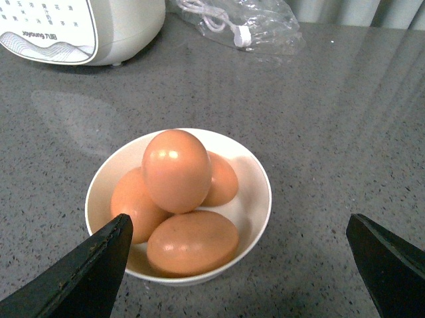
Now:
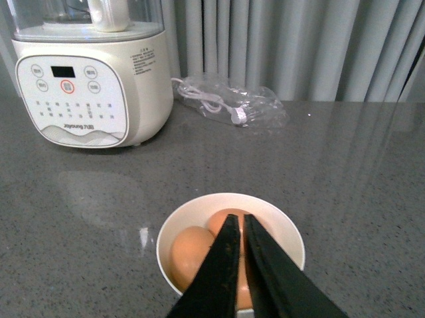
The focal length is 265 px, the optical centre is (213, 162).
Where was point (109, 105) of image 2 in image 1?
[70, 8]
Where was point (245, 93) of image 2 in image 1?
[252, 6]
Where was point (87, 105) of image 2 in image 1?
[44, 5]
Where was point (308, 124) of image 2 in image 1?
[328, 53]
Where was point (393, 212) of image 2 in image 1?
[405, 171]
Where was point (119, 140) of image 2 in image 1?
[88, 57]
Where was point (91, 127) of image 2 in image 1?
[54, 37]
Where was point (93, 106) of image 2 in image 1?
[51, 8]
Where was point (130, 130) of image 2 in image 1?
[101, 44]
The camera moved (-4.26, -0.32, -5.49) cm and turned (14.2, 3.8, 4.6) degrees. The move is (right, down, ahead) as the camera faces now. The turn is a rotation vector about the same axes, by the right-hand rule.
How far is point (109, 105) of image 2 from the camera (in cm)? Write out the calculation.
Match in image 1: (70, 8)
Lens distortion: small
Corrected for the turn = (70, 8) rotated by (-14.2, -3.8, -4.6) degrees = (53, 94)
Shift in x = 53 - 109 = -56 px
Pixels from centre = 53 - 213 = -160 px
Depth = (focal length × move right - pixels from centre × move ahead) / shift = (265 × (-4.26) - (-160) × (-5.49)) / (-56) = (-1128.9 - 878.4) / (-56) = -2007.3 / (-56) = 35.8 cm
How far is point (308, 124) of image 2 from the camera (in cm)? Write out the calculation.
Match in image 1: (328, 53)
Lens distortion: small
Corrected for the turn = (328, 53) rotated by (-14.2, -3.8, -4.6) degrees = (295, 118)
Shift in x = 295 - 308 = -13 px
Pixels from centre = 295 - 213 = 82 px
Depth = (focal length × move right - pixels from centre × move ahead) / shift = (265 × (-4.26) - 82 × (-5.49)) / (-13) = (-1128.9 - (-450.18)) / (-13) = -678.72 / (-13) = 52.2 cm
